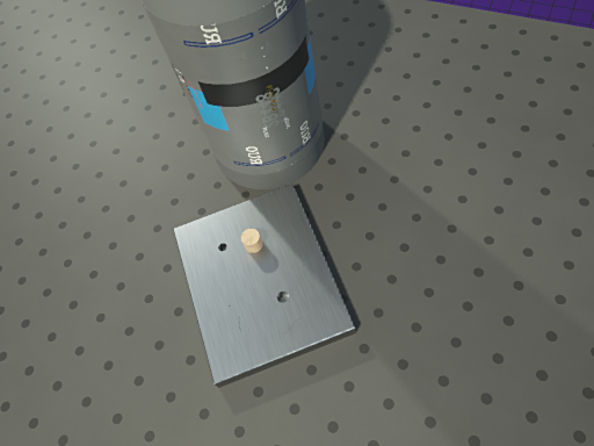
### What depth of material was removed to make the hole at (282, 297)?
around 0.7 cm

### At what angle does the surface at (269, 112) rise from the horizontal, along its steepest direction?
around 90°

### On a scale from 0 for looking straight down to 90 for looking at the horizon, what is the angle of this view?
around 30°

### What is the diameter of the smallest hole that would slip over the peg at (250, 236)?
around 0.9 cm

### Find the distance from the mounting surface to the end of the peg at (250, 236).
around 0.9 cm

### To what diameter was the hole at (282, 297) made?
around 0.6 cm

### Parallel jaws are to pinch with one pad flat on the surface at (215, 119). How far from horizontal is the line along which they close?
around 0°

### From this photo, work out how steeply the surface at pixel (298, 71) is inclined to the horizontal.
around 90°

